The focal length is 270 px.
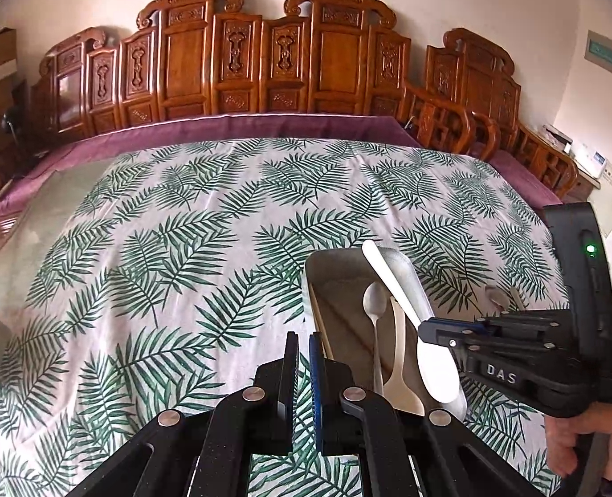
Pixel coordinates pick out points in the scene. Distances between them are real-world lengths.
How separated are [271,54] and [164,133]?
0.58 m

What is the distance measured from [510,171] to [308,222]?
114.4 centimetres

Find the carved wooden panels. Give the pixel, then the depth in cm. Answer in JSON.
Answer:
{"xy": [261, 63], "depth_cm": 102.2}

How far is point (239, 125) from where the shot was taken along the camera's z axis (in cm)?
99.0

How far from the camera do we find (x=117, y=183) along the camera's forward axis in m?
0.48

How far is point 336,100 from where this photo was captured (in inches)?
45.43

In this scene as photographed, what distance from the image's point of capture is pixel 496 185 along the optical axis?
61.9 centimetres

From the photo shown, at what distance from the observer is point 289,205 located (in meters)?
0.44

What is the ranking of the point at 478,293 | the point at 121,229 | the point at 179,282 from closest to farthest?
the point at 179,282, the point at 478,293, the point at 121,229

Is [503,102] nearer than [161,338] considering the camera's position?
No

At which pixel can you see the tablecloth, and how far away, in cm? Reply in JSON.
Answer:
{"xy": [150, 245], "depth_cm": 35.3}

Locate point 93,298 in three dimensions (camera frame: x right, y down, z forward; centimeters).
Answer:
(-28.4, 5.9, 28.2)

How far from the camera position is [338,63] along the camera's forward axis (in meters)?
1.06

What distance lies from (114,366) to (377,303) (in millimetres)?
308

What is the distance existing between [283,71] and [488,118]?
87.9 centimetres

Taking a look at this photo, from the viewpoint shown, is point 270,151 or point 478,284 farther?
point 270,151

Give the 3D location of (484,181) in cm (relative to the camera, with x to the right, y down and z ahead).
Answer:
(48.6, -19.4, 62.0)

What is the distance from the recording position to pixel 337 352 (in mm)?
267

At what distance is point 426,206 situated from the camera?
1.581ft
